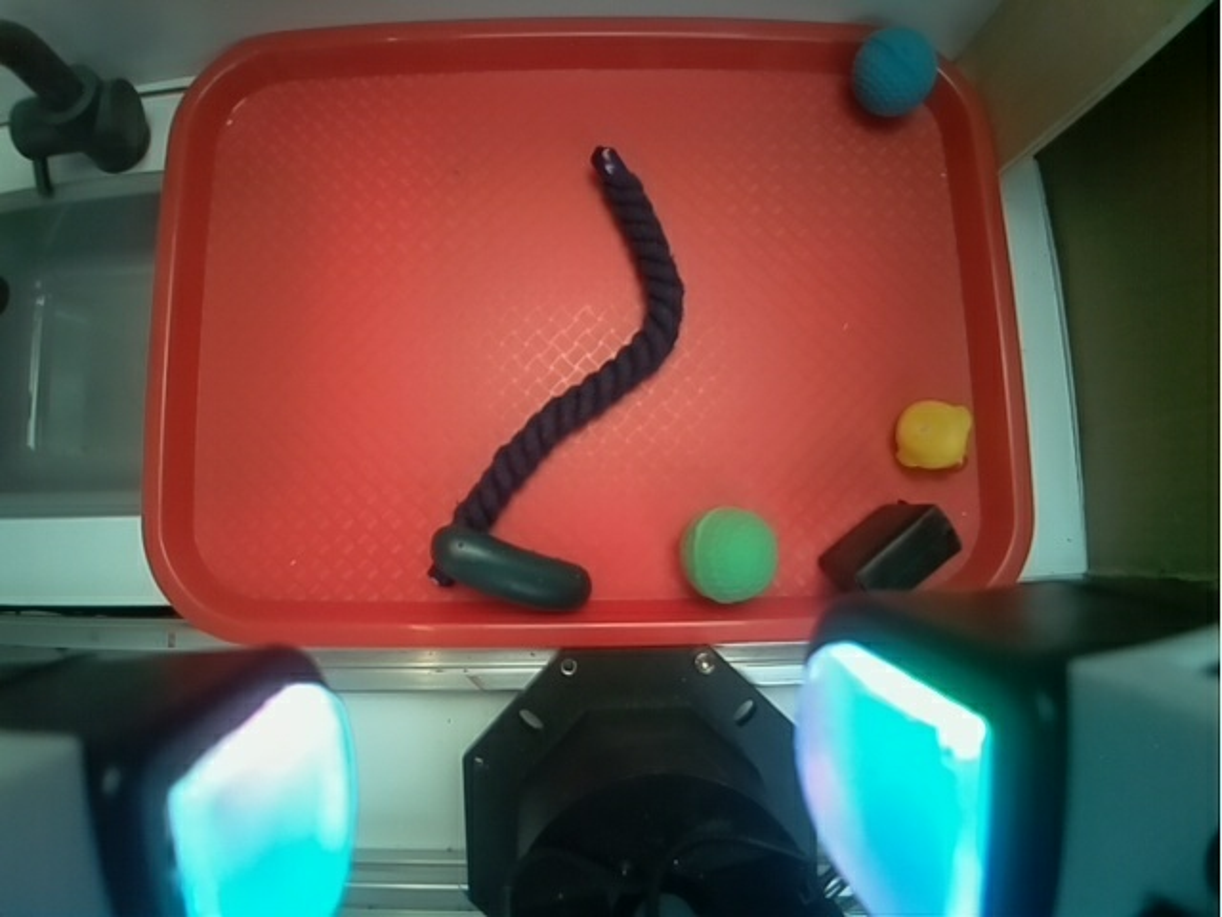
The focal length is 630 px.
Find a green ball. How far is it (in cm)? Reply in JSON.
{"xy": [728, 553], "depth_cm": 26.6}
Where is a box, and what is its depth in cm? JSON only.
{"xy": [890, 549], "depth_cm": 24.6}
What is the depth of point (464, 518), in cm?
28.0
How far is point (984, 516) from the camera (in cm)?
28.6
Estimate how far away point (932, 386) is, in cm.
29.5
